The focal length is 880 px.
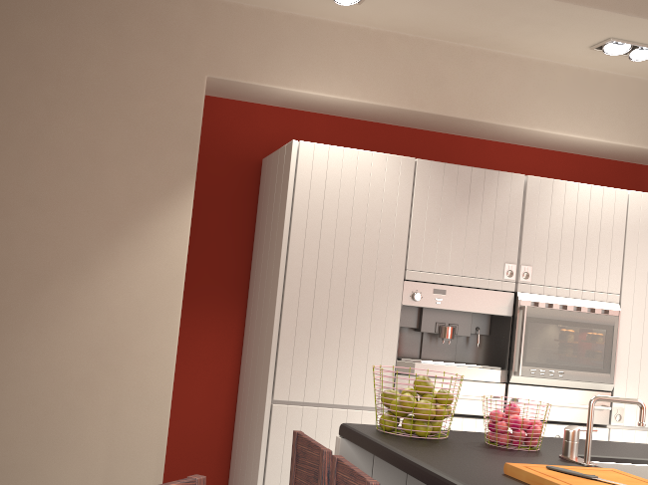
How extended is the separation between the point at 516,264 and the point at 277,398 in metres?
1.45

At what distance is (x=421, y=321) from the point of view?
4657 millimetres

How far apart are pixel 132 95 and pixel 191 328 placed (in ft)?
4.36

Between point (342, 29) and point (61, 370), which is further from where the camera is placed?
point (342, 29)

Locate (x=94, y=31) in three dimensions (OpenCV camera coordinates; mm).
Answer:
(-1152, -1058, 4415)

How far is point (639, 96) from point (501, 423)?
2.88 m

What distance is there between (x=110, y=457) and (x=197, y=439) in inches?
25.9

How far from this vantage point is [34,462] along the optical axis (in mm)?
4244

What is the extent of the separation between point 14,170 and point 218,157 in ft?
3.84

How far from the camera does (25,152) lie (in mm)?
4296

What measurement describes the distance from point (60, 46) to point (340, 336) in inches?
78.8

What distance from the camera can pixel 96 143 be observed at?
14.4 ft

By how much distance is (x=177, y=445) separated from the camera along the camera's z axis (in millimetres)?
4865

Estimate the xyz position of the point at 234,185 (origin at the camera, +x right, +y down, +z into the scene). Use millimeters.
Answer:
(-508, -323, 5019)

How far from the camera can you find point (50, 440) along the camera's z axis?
168 inches

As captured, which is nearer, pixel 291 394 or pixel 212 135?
pixel 291 394

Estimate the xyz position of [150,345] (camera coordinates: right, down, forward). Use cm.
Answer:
(-88, 52, 442)

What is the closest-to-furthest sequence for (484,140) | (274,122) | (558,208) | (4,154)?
(4,154)
(558,208)
(274,122)
(484,140)

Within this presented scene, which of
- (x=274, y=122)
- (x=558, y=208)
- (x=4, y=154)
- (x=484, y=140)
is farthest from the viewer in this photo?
(x=484, y=140)

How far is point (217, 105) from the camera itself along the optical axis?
16.4 ft

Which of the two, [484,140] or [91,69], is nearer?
[91,69]

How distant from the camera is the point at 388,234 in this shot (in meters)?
4.48

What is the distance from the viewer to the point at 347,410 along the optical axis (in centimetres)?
438
